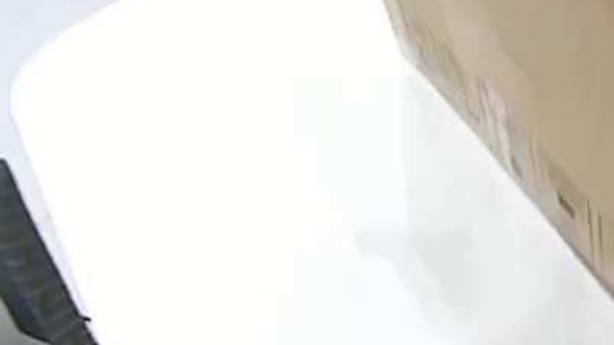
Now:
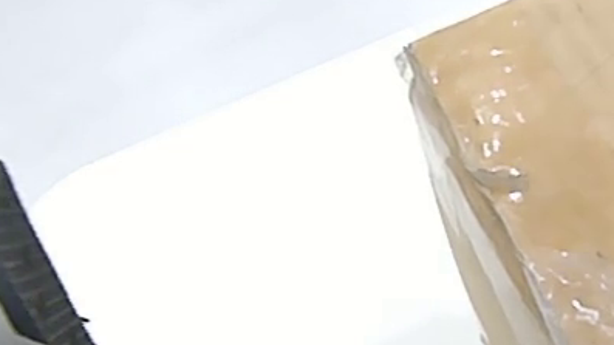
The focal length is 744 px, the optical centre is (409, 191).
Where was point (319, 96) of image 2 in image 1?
out of view
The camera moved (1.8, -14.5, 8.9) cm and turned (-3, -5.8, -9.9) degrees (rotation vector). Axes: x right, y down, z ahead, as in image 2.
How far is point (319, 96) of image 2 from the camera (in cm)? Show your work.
In image 1: out of view, so can't triangulate
Depth ≈ 40.0 cm
